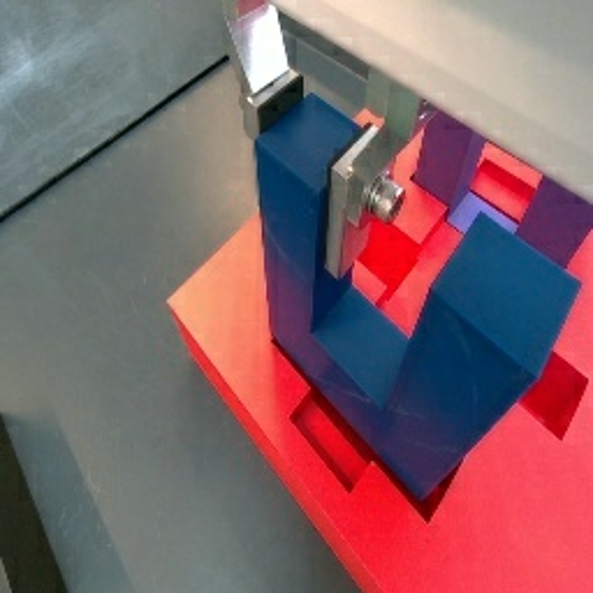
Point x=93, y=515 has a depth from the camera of two hundred twenty-two millimetres.
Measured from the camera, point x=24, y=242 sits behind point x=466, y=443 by two hundred three millimetres.
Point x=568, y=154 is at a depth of sixty millimetres.
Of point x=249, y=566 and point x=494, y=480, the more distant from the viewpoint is point x=249, y=566.
